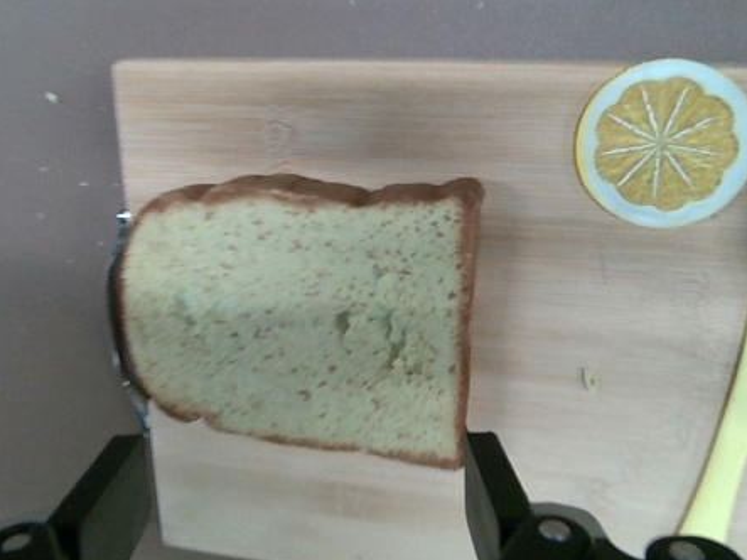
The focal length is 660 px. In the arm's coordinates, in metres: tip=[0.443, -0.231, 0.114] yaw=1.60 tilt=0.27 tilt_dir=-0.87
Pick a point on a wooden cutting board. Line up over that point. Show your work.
Wooden cutting board: at (584, 292)
Spot straight below the gripper: (369, 305)
Gap right in the picture ≈ 0.080 m
Gap up in the picture ≈ 0.005 m
Picture right, in the arm's axes = (cos(yaw), sin(yaw)) = (cos(1.60), sin(1.60)) = (-0.029, 1.000)
Picture up, in the arm's axes = (-sin(yaw), cos(yaw)) = (-1.000, -0.029)
Move = gap right * picture right + gap up * picture up = 0.080 * (-0.029, 1.000) + 0.005 * (-1.000, -0.029) = (-0.007, 0.080) m
Goal = tip + move = (0.443, -0.231) + (-0.007, 0.080) = (0.436, -0.151) m
Distance to move = sqrt((-0.007)^2 + 0.080^2) = 0.080 m
Lined up to begin with (within 0.02 m)? 0.080 >= 0.02, so no
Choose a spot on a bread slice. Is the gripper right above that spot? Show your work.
Bread slice: at (295, 306)
Spot straight below the gripper: (369, 305)
Gap right in the picture ≈ -0.029 m
Gap up in the picture ≈ -0.002 m
Picture right, in the arm's axes = (cos(yaw), sin(yaw)) = (cos(1.60), sin(1.60)) = (-0.029, 1.000)
Picture up, in the arm's axes = (-sin(yaw), cos(yaw)) = (-1.000, -0.029)
Move = gap right * picture right + gap up * picture up = -0.029 * (-0.029, 1.000) + (-0.002) * (-1.000, -0.029) = (0.003, -0.029) m
Goal = tip + move = (0.443, -0.231) + (0.003, -0.029) = (0.446, -0.260) m
Distance to move = sqrt(0.003^2 + (-0.029)^2) = 0.029 m
Lined up (within 0.02 m)? 0.029 >= 0.02, so no
